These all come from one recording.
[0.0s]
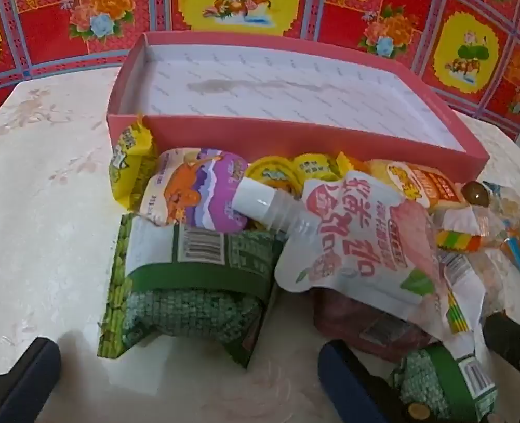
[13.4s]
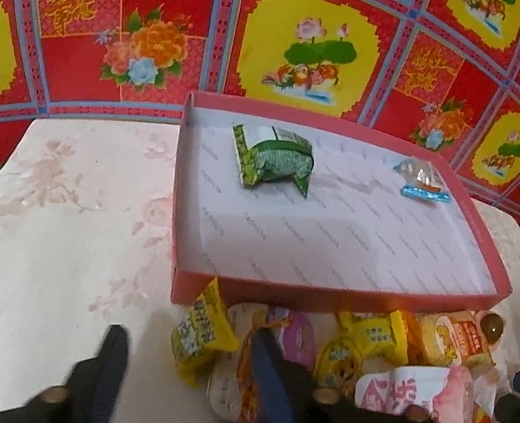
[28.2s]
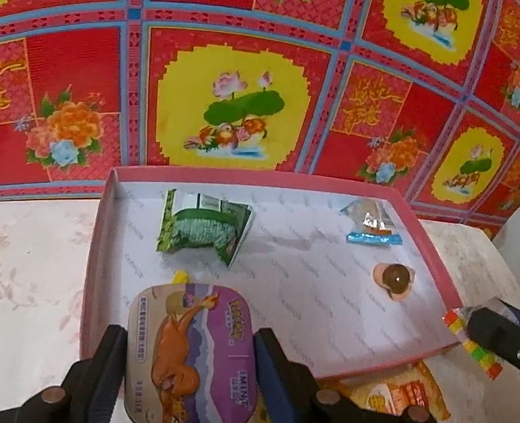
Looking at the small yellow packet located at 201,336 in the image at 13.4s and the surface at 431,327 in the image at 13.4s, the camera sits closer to the small yellow packet located at 201,336 in the image at 13.4s.
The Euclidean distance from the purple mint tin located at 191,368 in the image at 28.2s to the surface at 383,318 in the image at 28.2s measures 0.19 metres.
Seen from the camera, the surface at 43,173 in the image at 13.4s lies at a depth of 0.18 metres.
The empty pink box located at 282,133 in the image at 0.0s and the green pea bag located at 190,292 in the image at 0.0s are 0.11 metres apart.
